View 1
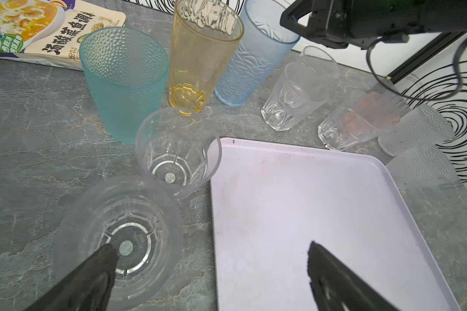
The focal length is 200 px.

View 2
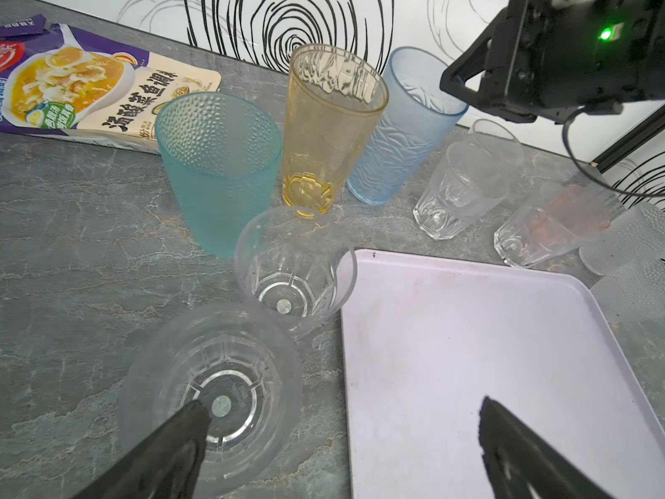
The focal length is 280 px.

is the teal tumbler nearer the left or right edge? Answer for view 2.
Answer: Left.
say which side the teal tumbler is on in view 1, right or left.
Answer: Left.
